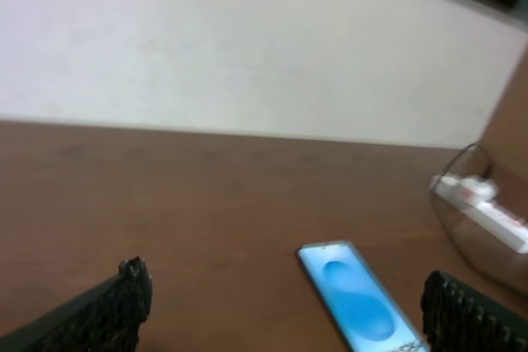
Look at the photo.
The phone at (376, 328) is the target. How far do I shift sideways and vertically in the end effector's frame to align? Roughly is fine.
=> right: 9 cm, down: 19 cm
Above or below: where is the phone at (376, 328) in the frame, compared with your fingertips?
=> below
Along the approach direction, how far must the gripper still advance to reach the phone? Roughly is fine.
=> about 14 cm
